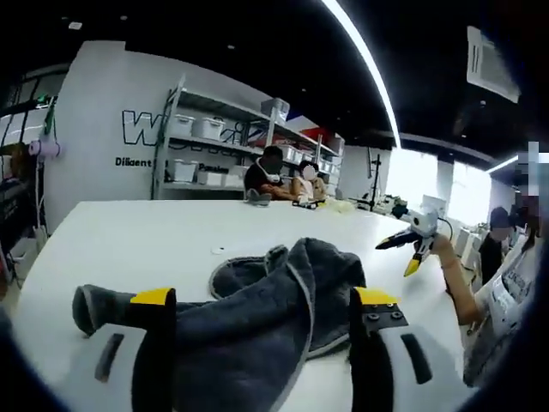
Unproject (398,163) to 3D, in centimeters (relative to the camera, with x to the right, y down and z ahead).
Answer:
(425.1, -146.3, 468.9)

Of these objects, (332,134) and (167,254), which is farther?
(332,134)

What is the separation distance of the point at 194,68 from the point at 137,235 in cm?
287.6

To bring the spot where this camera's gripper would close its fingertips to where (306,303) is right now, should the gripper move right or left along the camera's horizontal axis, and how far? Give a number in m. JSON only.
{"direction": "right", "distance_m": 0.053}

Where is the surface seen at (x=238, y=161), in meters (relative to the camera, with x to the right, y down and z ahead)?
(-0.543, -0.815, 3.090)

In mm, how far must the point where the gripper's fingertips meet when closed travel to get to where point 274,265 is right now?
207

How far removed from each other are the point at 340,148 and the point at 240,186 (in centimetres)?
367.6

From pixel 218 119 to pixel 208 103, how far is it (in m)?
0.551

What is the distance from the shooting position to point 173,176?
2.026 meters

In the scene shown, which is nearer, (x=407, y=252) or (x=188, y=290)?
(x=188, y=290)

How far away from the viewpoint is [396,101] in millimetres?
2510

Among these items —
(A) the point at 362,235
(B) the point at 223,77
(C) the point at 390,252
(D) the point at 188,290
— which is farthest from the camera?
(B) the point at 223,77

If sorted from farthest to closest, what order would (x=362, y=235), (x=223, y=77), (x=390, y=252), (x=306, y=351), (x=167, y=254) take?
1. (x=223, y=77)
2. (x=362, y=235)
3. (x=390, y=252)
4. (x=167, y=254)
5. (x=306, y=351)

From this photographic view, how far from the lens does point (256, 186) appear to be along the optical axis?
171.7 centimetres

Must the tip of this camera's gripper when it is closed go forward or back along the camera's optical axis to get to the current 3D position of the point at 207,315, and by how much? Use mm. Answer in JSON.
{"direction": "forward", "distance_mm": 45}

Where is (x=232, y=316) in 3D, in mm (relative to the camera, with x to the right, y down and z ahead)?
(-41, 124, 179)

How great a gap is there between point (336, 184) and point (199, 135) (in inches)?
171.49

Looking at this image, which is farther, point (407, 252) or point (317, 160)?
point (317, 160)

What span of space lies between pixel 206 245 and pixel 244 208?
0.547m

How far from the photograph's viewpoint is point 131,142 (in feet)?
5.645

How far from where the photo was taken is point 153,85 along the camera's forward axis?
1659mm

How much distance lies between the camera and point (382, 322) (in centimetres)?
6.3

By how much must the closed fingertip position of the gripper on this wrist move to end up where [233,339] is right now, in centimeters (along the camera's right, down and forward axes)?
(-3.7, 9.6, 3.7)

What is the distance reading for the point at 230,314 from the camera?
0.592 ft

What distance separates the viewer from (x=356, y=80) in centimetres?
227.2

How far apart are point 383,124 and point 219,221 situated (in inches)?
200.27

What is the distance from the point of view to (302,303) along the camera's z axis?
0.217m
